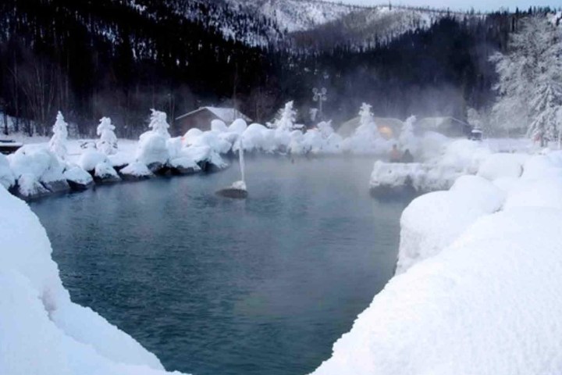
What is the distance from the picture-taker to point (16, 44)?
54.8 meters

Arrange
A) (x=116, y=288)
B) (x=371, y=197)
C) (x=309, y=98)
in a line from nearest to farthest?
(x=116, y=288) < (x=371, y=197) < (x=309, y=98)

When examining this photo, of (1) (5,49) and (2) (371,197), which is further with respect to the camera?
(1) (5,49)

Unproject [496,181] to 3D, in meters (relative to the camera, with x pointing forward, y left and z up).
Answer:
(12.11, -4.96, 0.14)

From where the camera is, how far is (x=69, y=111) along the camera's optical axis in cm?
5284

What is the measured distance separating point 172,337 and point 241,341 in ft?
4.06

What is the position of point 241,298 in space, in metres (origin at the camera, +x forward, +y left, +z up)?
(10.89, 0.82, -2.31)

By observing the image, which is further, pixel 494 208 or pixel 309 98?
pixel 309 98

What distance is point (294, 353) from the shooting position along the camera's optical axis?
8633 mm

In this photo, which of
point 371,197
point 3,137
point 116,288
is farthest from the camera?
point 3,137

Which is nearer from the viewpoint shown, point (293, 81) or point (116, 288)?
point (116, 288)

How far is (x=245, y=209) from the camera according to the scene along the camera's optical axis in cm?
2033

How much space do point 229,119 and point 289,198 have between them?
3766cm

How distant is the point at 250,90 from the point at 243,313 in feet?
208

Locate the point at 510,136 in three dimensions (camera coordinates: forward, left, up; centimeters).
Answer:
(5172, -2259, 504)

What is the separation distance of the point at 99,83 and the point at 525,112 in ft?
144

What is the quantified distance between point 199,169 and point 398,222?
17.6 metres

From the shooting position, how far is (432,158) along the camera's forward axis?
30.8 meters

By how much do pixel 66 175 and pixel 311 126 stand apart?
4626 centimetres

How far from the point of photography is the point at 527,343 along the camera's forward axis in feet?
10.1

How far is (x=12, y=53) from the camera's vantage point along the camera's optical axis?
53.6m

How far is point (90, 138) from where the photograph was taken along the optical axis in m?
48.1

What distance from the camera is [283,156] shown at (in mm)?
45438
